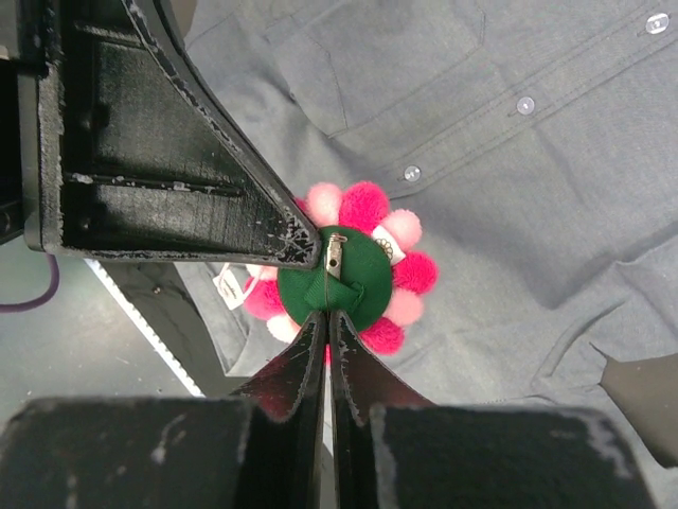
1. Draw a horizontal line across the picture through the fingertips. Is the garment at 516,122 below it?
No
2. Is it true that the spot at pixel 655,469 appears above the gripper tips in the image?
No
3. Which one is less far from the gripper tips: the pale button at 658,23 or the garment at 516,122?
The garment
